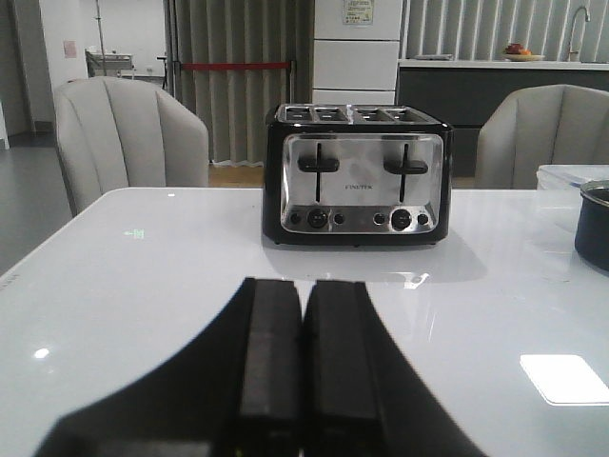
Q: distance between point (343, 431) and point (478, 339)? Use inches. Format: JSON
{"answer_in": 17.3}
I want to know how far point (500, 284) is from the camera. Use inches. Format: JSON
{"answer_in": 22.5}
Is the distance from the camera to point (211, 210) greater than the distance to point (343, 431)? Format: JSON
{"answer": true}
Please determine how far apart point (245, 379) and point (211, 210) are. Use inches. Format: JSON
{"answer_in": 30.1}
In this picture, how far from the camera is point (416, 384)? Use inches. Format: JSON
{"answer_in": 3.1}
What's the z-distance of point (211, 373) from the camera? Use inches. Format: JSON
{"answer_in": 3.0}
Distance, point (211, 373) to point (500, 284)? Use inches. Format: JSON
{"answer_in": 22.1}
Depth to point (478, 339), please. Use inches. Format: JSON
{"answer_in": 18.2}
